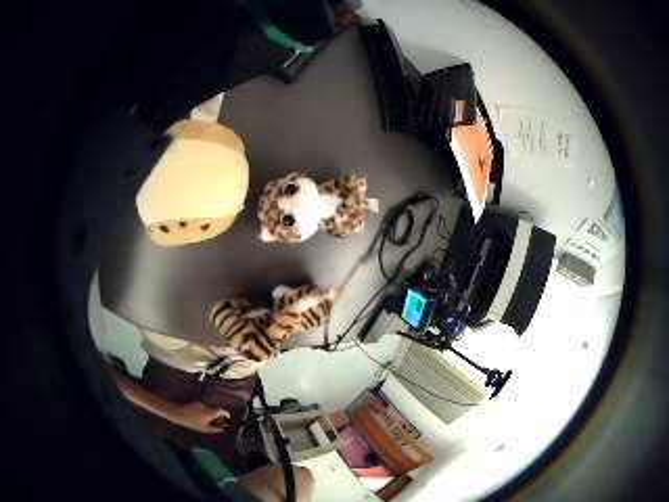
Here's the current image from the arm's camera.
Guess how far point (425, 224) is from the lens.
Roughly 14.9 inches.
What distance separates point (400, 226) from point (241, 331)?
Roughly 13.5 inches.
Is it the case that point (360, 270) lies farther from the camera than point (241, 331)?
Yep.
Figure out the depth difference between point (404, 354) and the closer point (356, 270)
Roughly 73.5 inches.
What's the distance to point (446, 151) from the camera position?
Roughly 13.6 inches.
